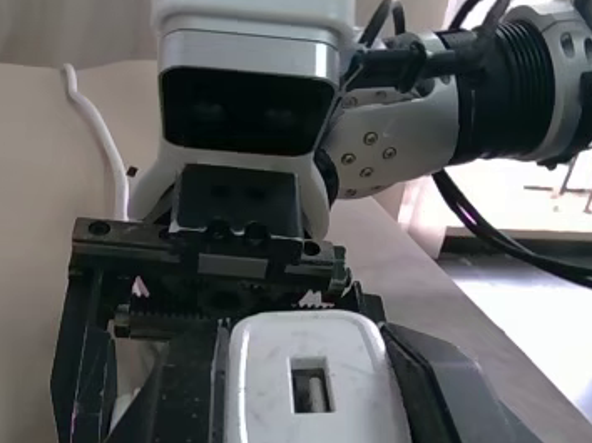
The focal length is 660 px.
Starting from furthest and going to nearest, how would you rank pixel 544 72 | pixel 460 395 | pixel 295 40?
1. pixel 544 72
2. pixel 295 40
3. pixel 460 395

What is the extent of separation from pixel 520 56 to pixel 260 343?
224mm

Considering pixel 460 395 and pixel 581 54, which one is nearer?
pixel 460 395

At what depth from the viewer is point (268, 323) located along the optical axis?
96mm

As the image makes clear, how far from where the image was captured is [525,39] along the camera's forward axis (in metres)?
0.280

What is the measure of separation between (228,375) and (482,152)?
237 millimetres

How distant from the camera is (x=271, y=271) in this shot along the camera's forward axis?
182 millimetres

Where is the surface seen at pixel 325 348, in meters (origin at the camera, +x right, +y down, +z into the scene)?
(0.004, 0.018, 0.091)

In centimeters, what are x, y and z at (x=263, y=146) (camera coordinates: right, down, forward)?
(-0.9, -1.9, 17.4)

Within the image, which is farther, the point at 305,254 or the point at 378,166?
the point at 378,166

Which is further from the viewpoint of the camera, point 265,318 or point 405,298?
point 405,298

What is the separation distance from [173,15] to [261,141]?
1.50 inches

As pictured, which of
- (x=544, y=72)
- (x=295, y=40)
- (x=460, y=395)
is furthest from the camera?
(x=544, y=72)

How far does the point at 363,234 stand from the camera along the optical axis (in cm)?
37.3

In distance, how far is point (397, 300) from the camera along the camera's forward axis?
31.3cm

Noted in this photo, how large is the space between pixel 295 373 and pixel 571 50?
9.19 inches

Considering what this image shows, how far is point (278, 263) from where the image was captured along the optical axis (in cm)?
18.1

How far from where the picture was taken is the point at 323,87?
0.502ft

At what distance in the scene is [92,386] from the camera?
14.8 centimetres

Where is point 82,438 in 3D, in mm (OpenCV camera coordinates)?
(-47, 48, 138)

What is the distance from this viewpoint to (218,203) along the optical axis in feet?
0.583

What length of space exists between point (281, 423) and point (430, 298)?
9.73 inches

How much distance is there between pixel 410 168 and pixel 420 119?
0.025 meters
